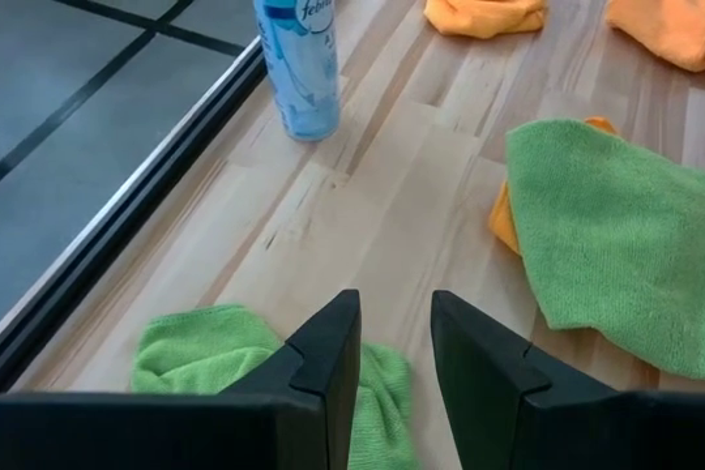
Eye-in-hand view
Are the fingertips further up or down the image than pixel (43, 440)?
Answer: up
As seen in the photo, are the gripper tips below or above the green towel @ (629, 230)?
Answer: below
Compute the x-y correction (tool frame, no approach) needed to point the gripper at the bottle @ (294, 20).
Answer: left: 5.8cm, up: 9.8cm
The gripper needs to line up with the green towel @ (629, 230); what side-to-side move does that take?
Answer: right: 17.2cm
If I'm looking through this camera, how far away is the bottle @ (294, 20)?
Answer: 29.3cm
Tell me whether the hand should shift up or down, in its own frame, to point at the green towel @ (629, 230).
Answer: down
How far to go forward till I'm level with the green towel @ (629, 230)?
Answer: 17.5cm
